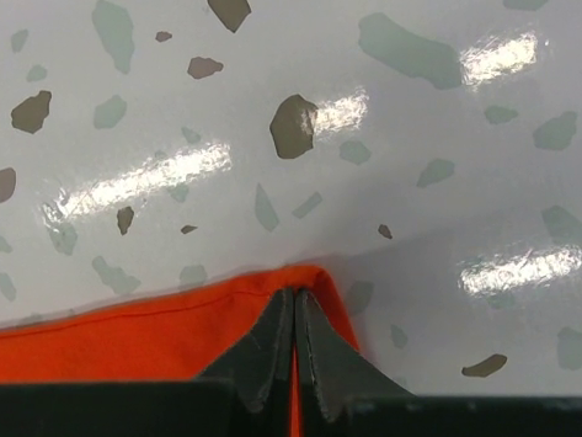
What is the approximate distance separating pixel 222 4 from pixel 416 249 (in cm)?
9.3

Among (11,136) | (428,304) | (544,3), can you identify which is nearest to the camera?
(544,3)

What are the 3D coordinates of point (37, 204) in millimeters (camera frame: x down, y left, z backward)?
(-5, 91, -174)

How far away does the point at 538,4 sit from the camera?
12.7cm

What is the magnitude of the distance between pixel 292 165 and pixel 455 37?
0.190 feet

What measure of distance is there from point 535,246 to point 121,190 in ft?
0.436

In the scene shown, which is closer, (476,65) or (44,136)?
(476,65)

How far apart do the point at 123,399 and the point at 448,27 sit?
131mm

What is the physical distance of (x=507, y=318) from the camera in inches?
5.72

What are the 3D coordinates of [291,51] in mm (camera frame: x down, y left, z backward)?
(-49, 0, -143)

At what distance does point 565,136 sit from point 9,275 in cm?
19.5

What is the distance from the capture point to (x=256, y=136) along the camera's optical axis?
5.95 inches

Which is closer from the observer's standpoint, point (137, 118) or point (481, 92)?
point (481, 92)

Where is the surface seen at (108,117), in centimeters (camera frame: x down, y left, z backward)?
(-3.3, 5.9, -16.1)

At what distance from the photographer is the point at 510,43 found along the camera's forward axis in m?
0.130

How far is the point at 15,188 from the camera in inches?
6.88

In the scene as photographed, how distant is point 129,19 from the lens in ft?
0.499

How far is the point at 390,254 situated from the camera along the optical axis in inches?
5.88

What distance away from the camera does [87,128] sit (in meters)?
0.163

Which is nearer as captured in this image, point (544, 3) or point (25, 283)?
point (544, 3)

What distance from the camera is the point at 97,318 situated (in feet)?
0.580

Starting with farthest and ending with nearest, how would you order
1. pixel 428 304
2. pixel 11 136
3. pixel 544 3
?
pixel 11 136 → pixel 428 304 → pixel 544 3

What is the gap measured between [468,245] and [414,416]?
120 mm
